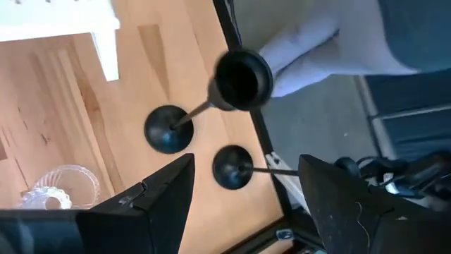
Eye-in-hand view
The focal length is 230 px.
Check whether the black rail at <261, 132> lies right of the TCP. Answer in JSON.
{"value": true}
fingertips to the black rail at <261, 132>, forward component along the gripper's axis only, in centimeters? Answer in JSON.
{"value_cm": 26.9}
